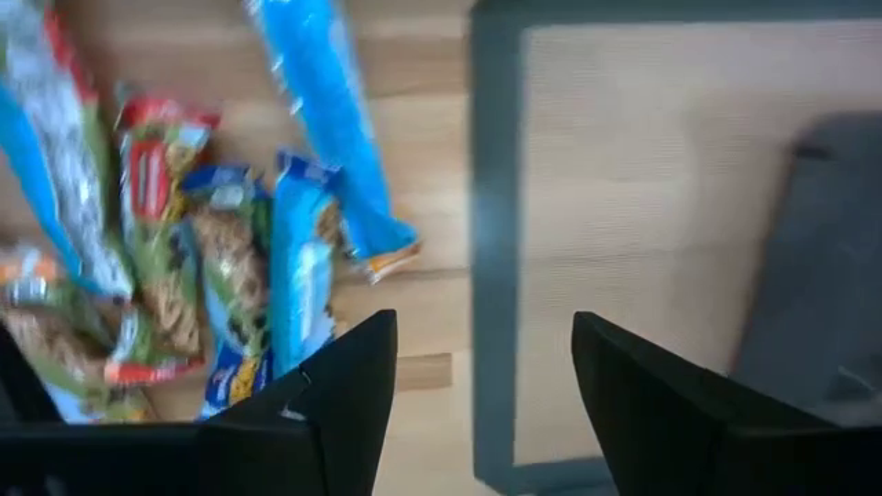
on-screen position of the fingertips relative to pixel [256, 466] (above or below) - above
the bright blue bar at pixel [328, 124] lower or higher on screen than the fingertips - higher
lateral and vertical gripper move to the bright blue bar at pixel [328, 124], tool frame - left by 2.2 inches / up by 1.7 inches
